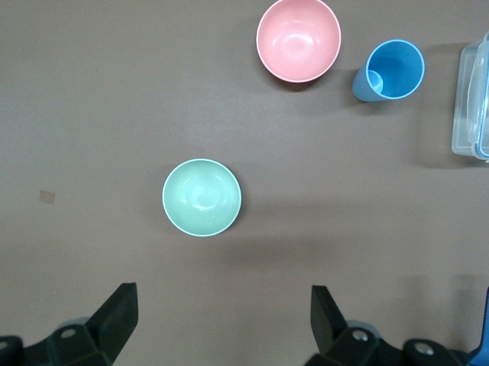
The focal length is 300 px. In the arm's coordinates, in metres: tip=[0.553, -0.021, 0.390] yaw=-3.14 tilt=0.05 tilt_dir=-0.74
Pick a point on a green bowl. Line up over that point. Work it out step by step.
Green bowl: at (201, 196)
Where the gripper would land: (247, 199)
Gap right in the image ≈ -0.084 m
Gap up in the image ≈ 0.007 m
Image right, in the arm's axes = (cos(yaw), sin(yaw)) = (cos(-3.14), sin(-3.14)) = (-1.000, -0.002)
Image up, in the arm's axes = (-sin(yaw), cos(yaw)) = (0.002, -1.000)
Move = gap right · image right + gap up · image up = -0.084 · (-1.000, -0.002) + 0.007 · (0.002, -1.000) = (0.084, -0.007) m
New position = tip + move = (0.553, -0.021) + (0.084, -0.007) = (0.637, -0.028) m
Distance to move = √(0.084² + (-0.007)²) = 0.084 m
Already lined up (within 0.02 m)? 0.084 ≥ 0.02, so no
